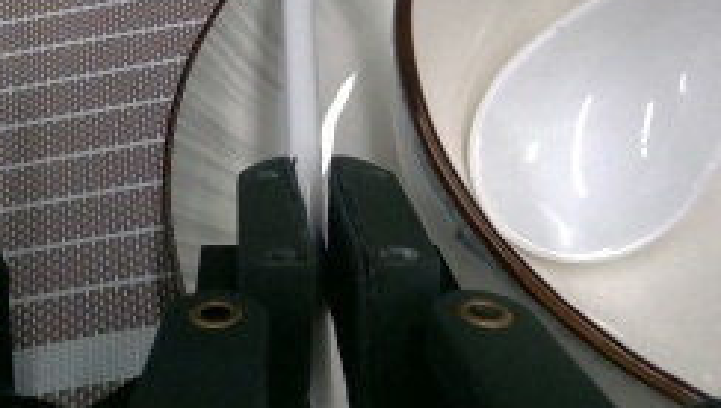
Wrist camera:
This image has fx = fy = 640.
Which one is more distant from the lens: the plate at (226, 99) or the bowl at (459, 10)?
The plate is further.
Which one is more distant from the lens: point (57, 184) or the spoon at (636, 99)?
Point (57, 184) is further.
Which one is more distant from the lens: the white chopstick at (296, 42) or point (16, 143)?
Point (16, 143) is further.
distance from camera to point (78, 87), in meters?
Point (78, 87) sits about 0.172 meters away.
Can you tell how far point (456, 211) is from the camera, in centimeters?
Looks like 8.5 centimeters.
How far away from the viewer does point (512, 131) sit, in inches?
5.3 inches or so.
